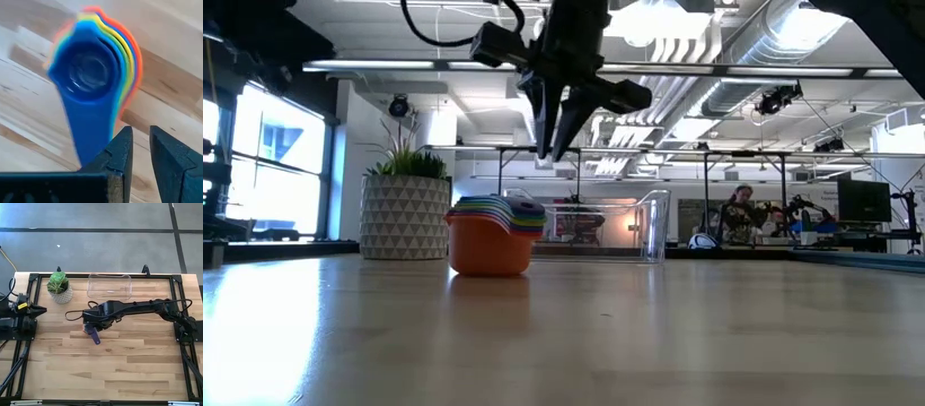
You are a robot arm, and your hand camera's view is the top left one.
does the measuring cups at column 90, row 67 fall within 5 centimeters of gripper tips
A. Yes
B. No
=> B. No
